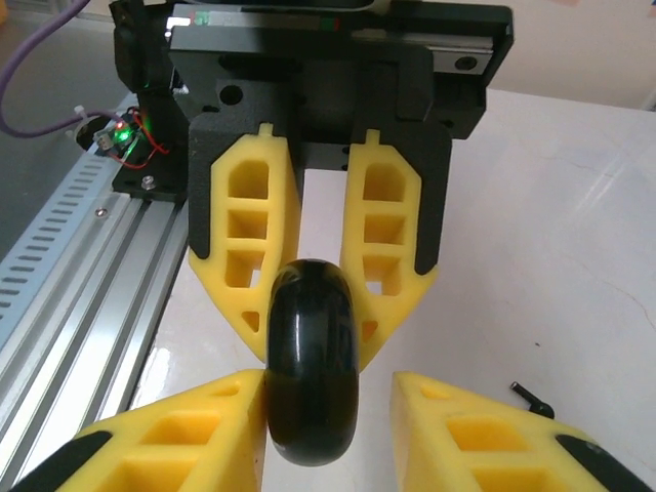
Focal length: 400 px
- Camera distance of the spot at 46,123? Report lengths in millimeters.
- 437 mm
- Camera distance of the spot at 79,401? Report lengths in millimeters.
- 251 mm
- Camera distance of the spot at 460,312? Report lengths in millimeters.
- 333 mm
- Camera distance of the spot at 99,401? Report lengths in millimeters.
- 253 mm
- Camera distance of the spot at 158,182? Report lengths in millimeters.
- 381 mm
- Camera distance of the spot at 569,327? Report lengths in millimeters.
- 336 mm
